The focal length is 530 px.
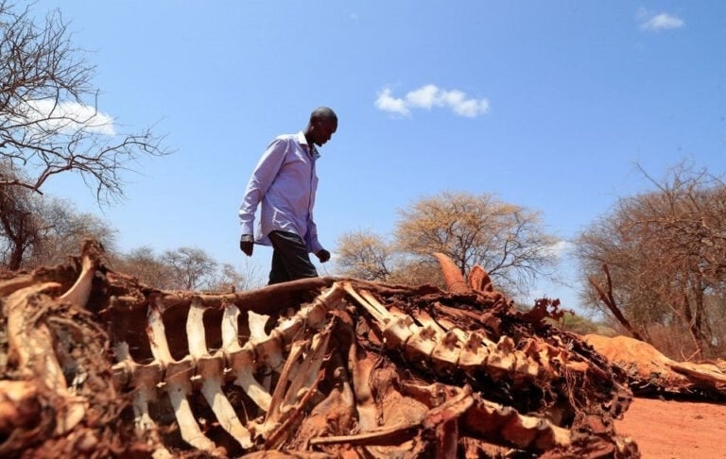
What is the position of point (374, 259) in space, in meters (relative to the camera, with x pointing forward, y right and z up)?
(26.86, 0.60, -1.51)

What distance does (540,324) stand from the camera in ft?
12.0

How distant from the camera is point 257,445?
2229mm

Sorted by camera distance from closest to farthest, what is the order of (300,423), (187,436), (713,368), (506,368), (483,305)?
(187,436)
(300,423)
(506,368)
(483,305)
(713,368)

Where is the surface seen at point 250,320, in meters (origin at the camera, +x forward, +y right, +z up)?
(2.99, -0.63, -0.51)

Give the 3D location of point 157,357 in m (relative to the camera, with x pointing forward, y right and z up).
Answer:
(2.36, -0.92, -0.57)

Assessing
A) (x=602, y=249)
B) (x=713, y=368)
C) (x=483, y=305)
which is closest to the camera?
(x=483, y=305)

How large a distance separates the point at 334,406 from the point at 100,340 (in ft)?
4.14

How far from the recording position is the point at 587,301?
88.6 ft

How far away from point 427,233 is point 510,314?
21.7 meters

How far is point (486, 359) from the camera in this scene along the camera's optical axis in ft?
9.78

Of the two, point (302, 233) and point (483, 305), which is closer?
point (483, 305)

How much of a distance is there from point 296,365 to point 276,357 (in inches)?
5.6

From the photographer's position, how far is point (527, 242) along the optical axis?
977 inches

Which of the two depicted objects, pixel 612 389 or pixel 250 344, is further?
pixel 612 389

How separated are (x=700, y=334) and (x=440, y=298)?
41.8ft

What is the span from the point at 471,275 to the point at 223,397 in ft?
7.90

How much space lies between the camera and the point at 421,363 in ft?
10.00

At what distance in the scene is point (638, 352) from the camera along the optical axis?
26.5 feet

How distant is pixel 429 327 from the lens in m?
3.10

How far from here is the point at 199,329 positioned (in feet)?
8.92

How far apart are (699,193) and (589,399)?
12165 mm

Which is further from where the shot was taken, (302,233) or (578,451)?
(302,233)
